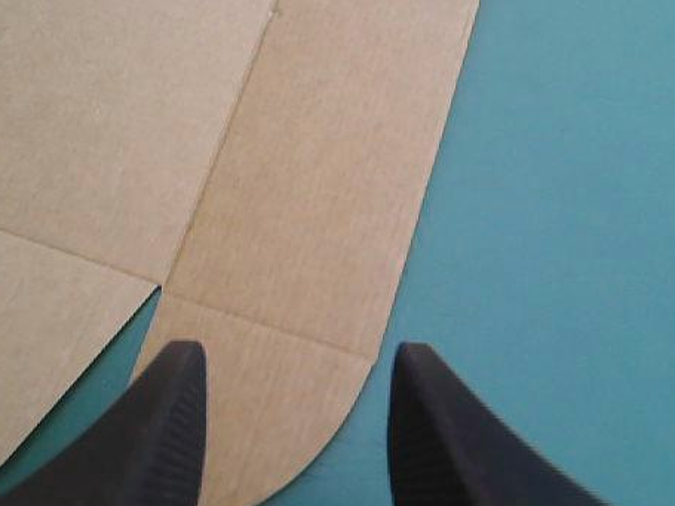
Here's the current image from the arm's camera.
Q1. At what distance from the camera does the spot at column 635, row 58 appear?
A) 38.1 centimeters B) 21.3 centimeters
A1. A)

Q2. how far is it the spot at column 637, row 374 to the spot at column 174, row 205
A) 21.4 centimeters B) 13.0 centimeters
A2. A)

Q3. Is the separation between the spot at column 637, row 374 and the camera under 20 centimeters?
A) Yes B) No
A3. B)

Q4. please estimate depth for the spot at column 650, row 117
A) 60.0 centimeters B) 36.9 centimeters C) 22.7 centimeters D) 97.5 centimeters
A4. B)

